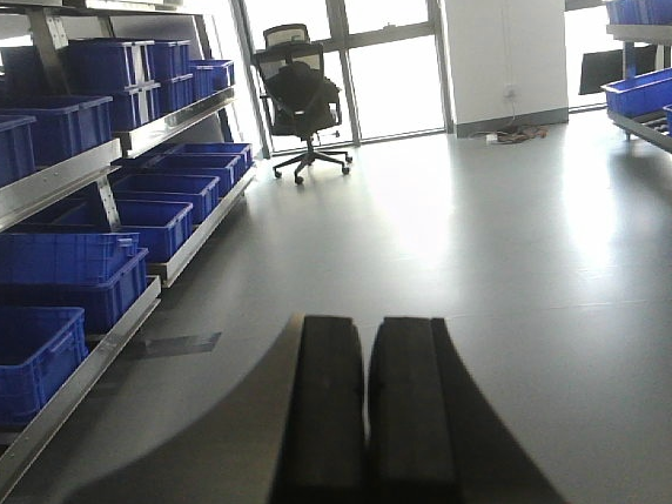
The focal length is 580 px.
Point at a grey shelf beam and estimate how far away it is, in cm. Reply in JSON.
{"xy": [26, 196], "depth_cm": 154.4}
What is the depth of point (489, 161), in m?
4.01
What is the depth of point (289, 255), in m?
2.90
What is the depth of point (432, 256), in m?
2.60
